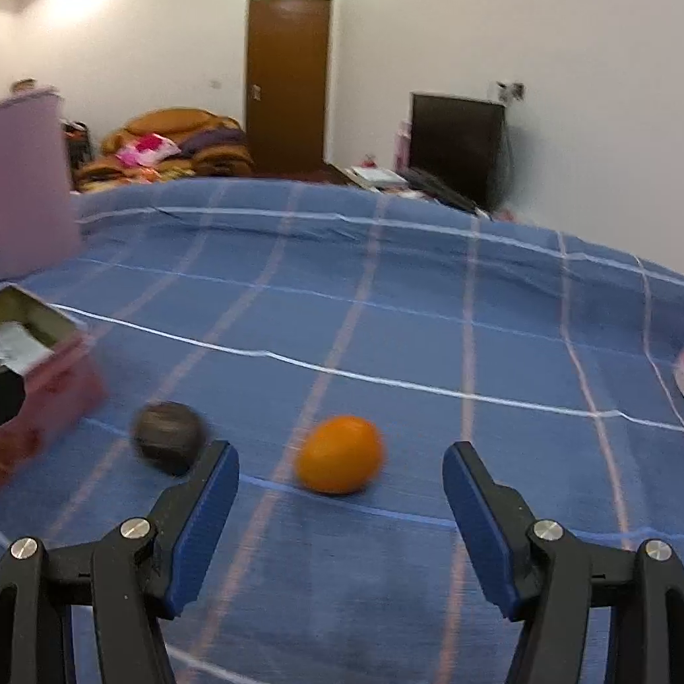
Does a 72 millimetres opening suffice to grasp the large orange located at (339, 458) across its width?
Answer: yep
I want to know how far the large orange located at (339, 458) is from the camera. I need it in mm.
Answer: 167
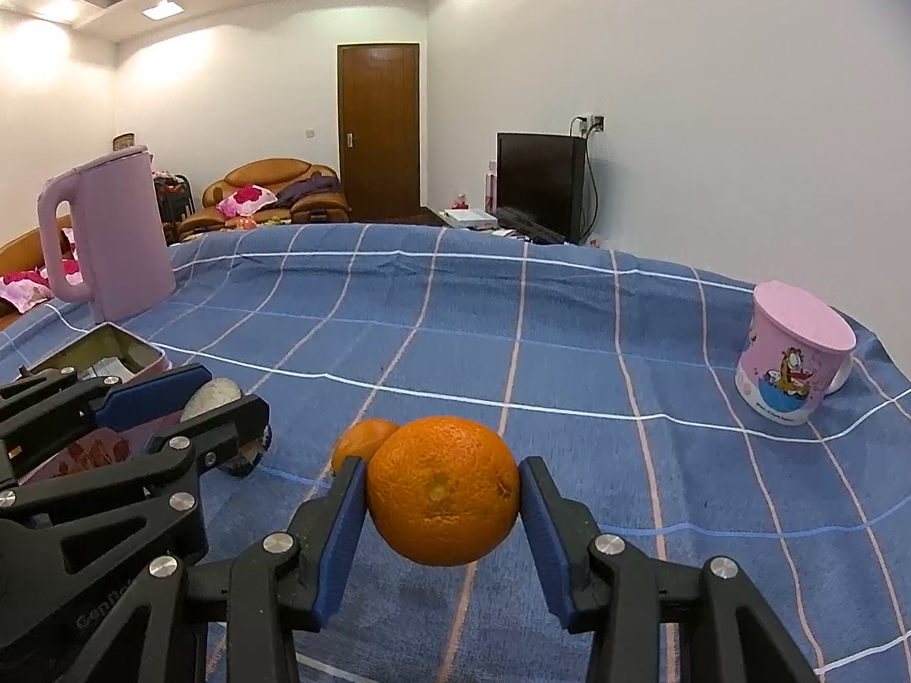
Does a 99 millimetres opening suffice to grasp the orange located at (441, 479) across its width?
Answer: yep
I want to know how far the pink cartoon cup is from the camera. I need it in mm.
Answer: 208
